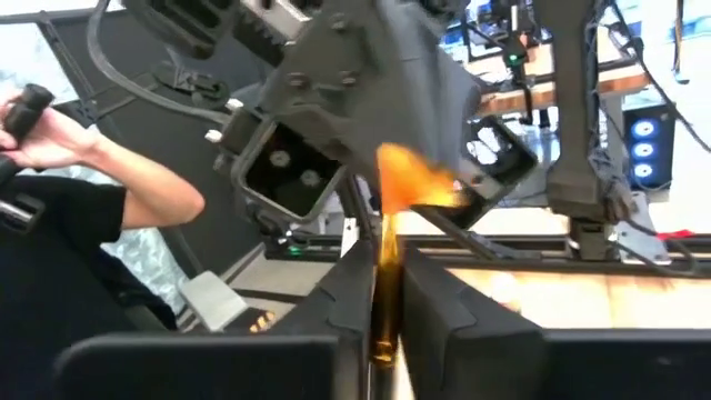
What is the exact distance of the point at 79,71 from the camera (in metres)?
1.713

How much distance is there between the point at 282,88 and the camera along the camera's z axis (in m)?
0.127

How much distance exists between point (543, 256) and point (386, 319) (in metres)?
0.546

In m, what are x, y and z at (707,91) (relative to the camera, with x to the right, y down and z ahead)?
(2.650, -0.782, 2.683)

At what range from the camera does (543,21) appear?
1.338ft

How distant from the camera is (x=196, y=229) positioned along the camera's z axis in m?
2.271

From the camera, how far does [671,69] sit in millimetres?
3186

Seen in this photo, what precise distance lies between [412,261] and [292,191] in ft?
0.340

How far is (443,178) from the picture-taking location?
0.090 metres

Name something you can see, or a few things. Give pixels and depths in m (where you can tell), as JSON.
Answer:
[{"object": "dark shirt", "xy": [56, 256]}, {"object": "orange handle", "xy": [388, 250], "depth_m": 0.091}]

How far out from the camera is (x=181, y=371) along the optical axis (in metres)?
0.034

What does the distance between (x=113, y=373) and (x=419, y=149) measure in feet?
0.243

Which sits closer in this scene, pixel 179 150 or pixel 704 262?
pixel 704 262

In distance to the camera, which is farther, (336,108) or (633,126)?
(633,126)

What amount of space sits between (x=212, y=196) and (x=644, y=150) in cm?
248.6

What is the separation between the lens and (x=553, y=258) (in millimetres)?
538

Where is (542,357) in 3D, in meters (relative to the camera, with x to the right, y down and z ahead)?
(0.020, 0.017, 0.037)
